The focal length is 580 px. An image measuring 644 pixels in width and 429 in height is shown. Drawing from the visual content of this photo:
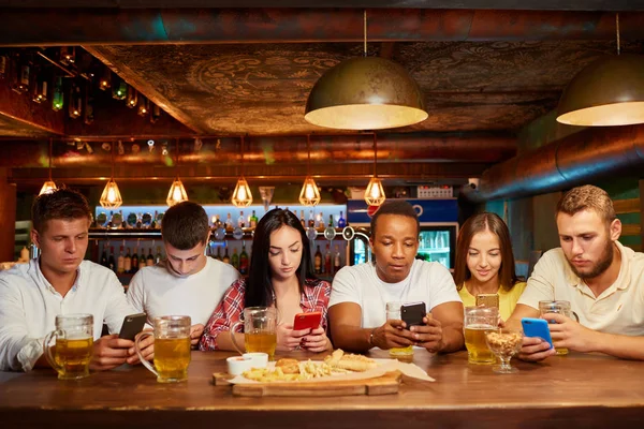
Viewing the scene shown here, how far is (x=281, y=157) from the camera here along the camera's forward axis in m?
7.84

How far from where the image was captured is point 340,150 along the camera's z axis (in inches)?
308

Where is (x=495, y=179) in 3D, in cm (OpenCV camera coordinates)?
(232, -47, 777)

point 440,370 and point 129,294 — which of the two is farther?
point 129,294

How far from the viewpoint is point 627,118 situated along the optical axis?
9.56 ft

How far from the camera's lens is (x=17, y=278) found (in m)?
2.55

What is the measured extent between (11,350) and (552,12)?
9.90 ft

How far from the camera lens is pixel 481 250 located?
10.4 feet

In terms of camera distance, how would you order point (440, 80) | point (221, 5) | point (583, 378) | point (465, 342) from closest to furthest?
point (583, 378)
point (465, 342)
point (221, 5)
point (440, 80)

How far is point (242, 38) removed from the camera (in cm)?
319

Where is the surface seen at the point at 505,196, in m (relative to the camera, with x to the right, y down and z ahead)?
(2.43, -0.24, 7.73)

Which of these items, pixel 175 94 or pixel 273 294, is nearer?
pixel 273 294

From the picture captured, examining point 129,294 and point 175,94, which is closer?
point 129,294

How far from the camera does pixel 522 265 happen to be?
8.02m

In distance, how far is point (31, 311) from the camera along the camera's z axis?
254cm

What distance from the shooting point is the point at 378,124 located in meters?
2.86

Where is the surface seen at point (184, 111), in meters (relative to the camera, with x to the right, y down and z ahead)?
(-1.53, -1.15, 6.45)

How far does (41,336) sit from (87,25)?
162 cm

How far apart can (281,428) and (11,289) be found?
1.53 metres

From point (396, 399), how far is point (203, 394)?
58 centimetres

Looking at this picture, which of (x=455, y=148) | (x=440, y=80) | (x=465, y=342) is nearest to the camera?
(x=465, y=342)

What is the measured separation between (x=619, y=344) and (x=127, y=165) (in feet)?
23.0

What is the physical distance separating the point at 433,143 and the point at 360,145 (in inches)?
38.0
